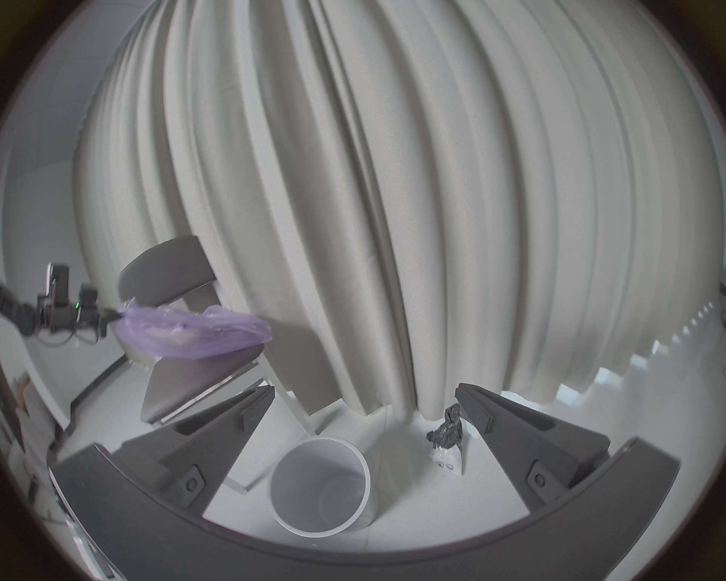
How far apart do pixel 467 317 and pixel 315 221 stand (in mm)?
398

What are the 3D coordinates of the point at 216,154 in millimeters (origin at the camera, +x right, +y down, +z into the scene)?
(-378, -353, 362)

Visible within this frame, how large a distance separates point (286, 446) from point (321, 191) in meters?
0.849

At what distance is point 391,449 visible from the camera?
0.525m

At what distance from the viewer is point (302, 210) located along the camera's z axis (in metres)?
0.391

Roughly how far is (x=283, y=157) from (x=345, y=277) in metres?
0.308

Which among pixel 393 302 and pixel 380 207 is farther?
pixel 393 302

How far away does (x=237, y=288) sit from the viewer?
49.0 cm

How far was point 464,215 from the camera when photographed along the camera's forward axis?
322 mm

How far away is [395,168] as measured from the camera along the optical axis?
0.311 m

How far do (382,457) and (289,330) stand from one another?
20.01 inches

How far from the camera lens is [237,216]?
0.435 m

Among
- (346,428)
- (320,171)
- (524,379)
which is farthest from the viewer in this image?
(346,428)

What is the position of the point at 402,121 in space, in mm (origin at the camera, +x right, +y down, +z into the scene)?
(68, -294, 271)

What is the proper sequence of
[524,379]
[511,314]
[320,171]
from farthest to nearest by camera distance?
[524,379] > [320,171] > [511,314]

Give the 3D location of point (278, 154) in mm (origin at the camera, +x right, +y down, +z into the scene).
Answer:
(-174, -280, 333)

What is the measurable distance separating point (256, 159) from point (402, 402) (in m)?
0.795

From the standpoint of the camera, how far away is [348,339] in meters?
0.525

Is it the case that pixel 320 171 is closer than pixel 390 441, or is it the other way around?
pixel 320 171

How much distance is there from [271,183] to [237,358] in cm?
42.5

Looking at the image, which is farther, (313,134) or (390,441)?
(390,441)

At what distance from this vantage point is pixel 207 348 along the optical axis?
39.0 cm

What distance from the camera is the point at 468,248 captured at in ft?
1.127
